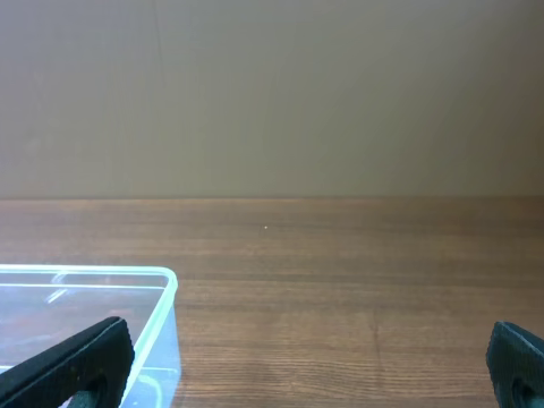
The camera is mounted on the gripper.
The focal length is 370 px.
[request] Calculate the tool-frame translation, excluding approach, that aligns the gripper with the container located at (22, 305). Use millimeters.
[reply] Left by 235 mm, then down by 128 mm.
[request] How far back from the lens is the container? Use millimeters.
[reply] 296 mm.
